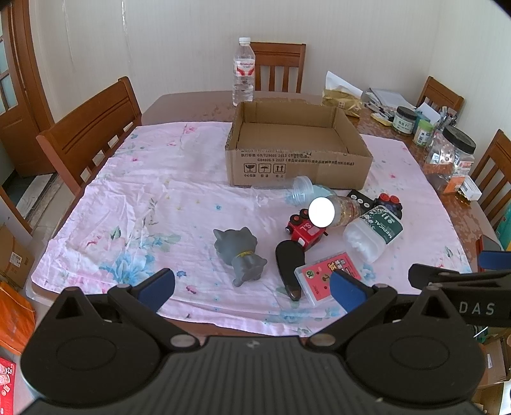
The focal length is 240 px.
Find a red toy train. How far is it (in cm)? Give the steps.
Pixel: (304, 231)
Endpoints: (291, 215), (316, 243)
Size in the image = √((316 − 291)² + (243 − 215)²) = 38 px
True size ≈ 5.2 cm
Depth = focal length × true size ÷ size in the image = 240 × 5.2 ÷ 38 = 32.8 cm
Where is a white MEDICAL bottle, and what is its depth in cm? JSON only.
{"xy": [373, 233], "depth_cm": 29.6}
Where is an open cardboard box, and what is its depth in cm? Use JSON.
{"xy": [296, 160], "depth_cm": 37.0}
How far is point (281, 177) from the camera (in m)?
0.40
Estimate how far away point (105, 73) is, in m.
1.20
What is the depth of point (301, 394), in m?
0.04
